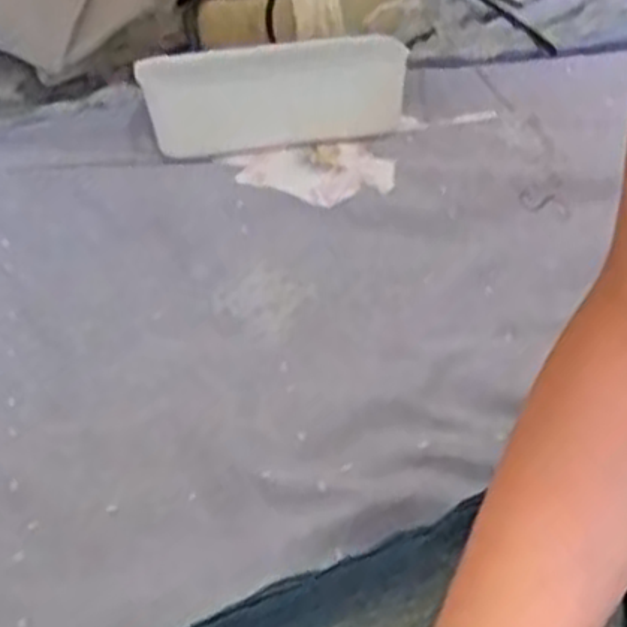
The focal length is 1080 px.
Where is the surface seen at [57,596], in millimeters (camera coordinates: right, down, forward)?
(-135, 149, 566)

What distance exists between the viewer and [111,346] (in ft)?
2.336

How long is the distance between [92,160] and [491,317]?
1.141 ft

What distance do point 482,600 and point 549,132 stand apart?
1.927ft

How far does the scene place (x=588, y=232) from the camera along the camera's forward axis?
2.599 ft

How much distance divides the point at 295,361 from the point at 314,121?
266 mm

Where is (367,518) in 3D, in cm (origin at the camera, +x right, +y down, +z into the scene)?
(3.0, 11.3, 58.7)

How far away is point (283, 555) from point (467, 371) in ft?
0.575

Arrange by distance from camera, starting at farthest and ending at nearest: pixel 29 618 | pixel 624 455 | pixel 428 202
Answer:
pixel 428 202 → pixel 29 618 → pixel 624 455

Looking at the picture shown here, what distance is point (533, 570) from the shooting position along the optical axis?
0.374 meters

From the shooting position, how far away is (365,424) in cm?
63.6

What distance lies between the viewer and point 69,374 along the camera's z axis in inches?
27.42

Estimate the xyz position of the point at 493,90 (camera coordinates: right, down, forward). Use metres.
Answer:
(0.153, -0.189, 0.918)

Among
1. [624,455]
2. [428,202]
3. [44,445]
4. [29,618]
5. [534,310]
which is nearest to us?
[624,455]

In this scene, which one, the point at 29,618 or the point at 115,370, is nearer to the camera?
the point at 29,618

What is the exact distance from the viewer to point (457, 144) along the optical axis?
0.874m

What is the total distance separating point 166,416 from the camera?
656 millimetres

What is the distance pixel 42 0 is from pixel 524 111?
0.420 meters

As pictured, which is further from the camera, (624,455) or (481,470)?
(481,470)

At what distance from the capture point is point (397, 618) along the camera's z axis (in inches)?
16.07

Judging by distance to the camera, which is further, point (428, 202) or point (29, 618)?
point (428, 202)

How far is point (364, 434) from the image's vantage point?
24.82 inches

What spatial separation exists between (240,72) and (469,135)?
0.192 metres
